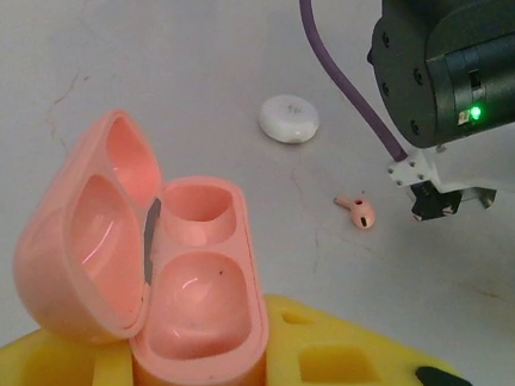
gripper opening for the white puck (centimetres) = 5
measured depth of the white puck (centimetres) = 38
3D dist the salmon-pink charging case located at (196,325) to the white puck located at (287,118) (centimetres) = 32
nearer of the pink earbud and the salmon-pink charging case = salmon-pink charging case
